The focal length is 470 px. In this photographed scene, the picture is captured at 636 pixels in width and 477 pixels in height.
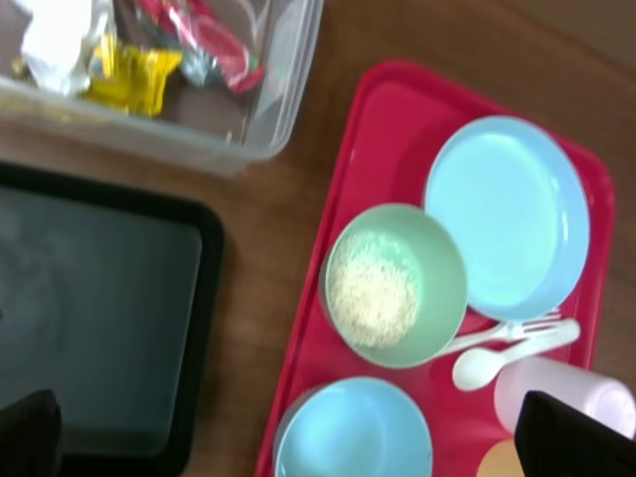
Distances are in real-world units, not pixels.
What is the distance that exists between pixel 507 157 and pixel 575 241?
0.342 ft

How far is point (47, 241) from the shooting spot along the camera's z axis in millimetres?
307

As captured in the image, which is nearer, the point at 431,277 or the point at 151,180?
the point at 151,180

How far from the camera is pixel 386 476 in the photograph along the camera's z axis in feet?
1.20

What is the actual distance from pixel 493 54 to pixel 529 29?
6.0 centimetres

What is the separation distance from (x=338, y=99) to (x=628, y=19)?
1.027 feet

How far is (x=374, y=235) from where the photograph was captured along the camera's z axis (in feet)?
1.29

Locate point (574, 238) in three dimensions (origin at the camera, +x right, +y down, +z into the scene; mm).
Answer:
(246, 0, 464)

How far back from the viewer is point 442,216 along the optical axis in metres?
0.42

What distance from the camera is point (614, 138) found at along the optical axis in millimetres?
527

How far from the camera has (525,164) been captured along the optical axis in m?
0.47

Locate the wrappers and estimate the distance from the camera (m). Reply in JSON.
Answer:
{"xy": [142, 65], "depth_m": 0.319}

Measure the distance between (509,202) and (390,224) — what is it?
144 mm

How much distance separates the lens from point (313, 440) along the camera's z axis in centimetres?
35.7

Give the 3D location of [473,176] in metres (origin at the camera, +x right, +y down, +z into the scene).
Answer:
(0.142, -0.057, 0.442)

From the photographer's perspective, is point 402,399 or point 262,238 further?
point 262,238

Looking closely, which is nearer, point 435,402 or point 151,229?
point 151,229

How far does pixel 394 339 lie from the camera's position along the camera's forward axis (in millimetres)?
382
